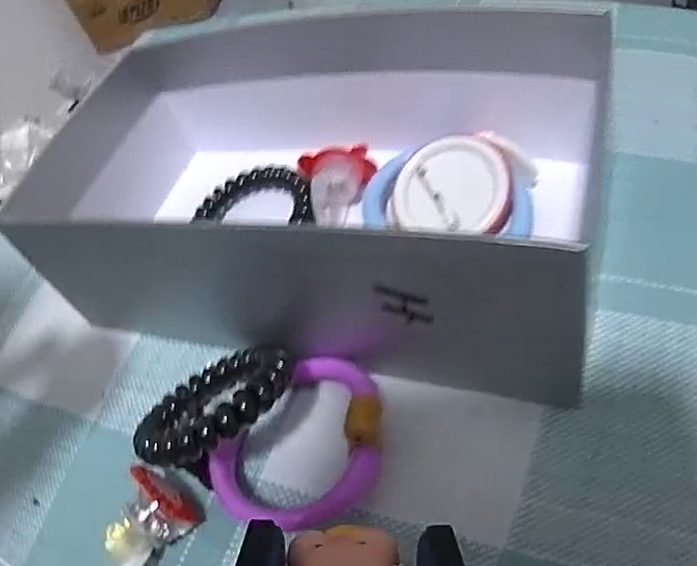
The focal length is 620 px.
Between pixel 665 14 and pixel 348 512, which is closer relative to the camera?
pixel 348 512

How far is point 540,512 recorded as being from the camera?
0.138 m

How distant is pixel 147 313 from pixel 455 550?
5.27 inches

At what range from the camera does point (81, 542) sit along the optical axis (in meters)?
0.168

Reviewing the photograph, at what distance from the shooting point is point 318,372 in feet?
0.564

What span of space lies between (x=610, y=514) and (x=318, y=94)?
6.74 inches

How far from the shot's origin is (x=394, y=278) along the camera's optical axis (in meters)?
0.133

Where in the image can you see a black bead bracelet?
(209,411)

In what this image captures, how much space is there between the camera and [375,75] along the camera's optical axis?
0.677 ft

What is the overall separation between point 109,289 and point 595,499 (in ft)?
0.515

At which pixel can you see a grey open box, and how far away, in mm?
(298,286), 150 mm

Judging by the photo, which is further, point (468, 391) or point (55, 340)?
point (55, 340)

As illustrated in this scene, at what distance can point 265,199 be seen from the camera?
9.30 inches

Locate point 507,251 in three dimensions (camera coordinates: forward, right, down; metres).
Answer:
(0.114, 0.030, -0.006)

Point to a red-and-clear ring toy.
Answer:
(149, 517)

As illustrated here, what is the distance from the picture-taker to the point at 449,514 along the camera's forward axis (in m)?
0.144

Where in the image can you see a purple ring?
(298,452)

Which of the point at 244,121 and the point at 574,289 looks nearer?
the point at 574,289

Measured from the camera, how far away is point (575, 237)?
0.608 ft

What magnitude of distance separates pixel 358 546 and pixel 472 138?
142 millimetres

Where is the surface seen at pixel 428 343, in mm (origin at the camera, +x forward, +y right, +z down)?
(151, 20, 15)
